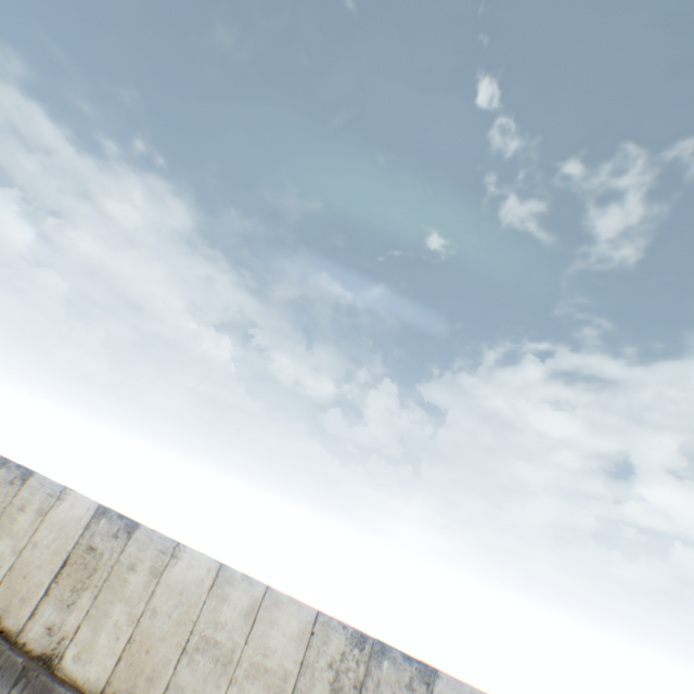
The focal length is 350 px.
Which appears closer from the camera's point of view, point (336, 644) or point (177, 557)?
point (336, 644)

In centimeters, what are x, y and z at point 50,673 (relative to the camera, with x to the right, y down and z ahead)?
(-618, 681, 723)

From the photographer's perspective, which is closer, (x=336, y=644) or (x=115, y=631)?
(x=336, y=644)

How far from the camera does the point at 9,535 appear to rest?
875 centimetres

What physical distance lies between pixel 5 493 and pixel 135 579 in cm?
469

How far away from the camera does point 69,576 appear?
813 centimetres

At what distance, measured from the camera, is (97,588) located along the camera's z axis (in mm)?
7949

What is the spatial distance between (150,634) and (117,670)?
2.61ft

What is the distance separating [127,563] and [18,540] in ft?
10.1

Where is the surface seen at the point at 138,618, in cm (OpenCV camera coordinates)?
(-455, 593, 757)

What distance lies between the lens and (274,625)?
286 inches

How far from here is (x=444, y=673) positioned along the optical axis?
21.7 ft

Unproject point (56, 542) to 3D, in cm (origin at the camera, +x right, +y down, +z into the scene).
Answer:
(-713, 481, 853)

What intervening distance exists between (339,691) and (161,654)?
3781 mm

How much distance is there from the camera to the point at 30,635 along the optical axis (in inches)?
300

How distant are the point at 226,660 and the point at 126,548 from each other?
346 centimetres

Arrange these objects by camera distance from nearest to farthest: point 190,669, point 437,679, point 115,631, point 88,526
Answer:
1. point 437,679
2. point 190,669
3. point 115,631
4. point 88,526

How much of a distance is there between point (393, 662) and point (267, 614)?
2.70 meters

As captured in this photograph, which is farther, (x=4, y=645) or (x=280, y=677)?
(x=4, y=645)

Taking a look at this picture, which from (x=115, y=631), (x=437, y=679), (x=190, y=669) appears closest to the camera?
(x=437, y=679)

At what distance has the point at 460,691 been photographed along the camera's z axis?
6461mm

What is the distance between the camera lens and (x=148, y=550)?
8.23m

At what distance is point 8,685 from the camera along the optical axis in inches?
283
